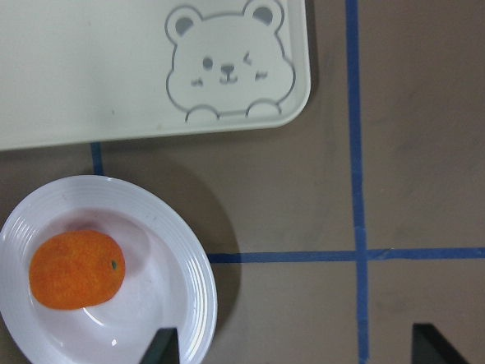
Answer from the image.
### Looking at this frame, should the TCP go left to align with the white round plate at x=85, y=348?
Yes.

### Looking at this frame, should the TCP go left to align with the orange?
Yes.

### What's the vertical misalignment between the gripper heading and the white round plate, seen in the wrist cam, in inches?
Down 4.7 inches.

